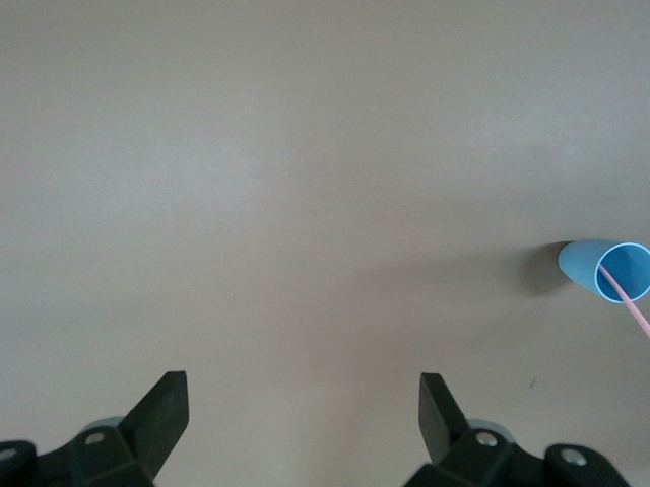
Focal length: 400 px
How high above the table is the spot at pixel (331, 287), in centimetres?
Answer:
0.0
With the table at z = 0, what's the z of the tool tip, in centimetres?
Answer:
43.1
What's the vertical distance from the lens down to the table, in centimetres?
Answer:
58.5
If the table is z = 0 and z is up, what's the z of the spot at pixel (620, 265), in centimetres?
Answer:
5.6
